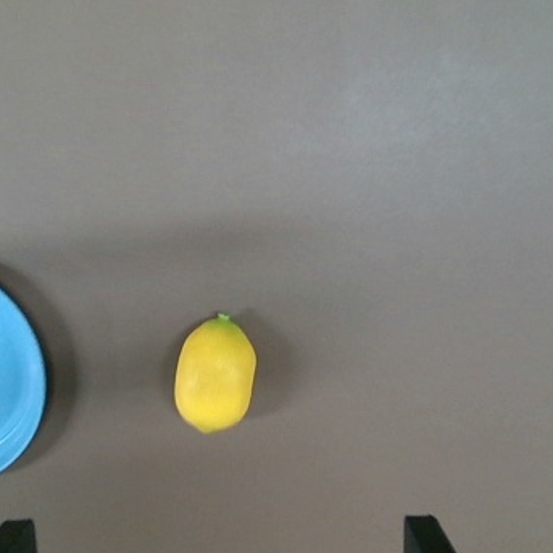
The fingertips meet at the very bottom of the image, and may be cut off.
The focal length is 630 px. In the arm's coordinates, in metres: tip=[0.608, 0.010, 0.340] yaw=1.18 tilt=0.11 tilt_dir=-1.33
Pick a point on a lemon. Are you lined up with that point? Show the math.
Lemon: at (215, 378)
Going straight down, the gripper lands at: (284, 295)
Gap right in the image ~ -0.048 m
Gap up in the image ~ -0.051 m
Image right, in the arm's axes = (cos(yaw), sin(yaw)) = (cos(1.18), sin(1.18)) = (0.381, 0.925)
Image up, in the arm's axes = (-sin(yaw), cos(yaw)) = (-0.925, 0.381)
Move = gap right * image right + gap up * image up = -0.048 * (0.381, 0.925) + (-0.051) * (-0.925, 0.381) = (0.029, -0.064) m
Target = tip + move = (0.608, 0.010) + (0.029, -0.064) = (0.637, -0.054) m
Distance to move = sqrt(0.029**2 + (-0.064)**2) = 0.070 m
Lined up (within 0.02 m)? 0.070 >= 0.02, so no
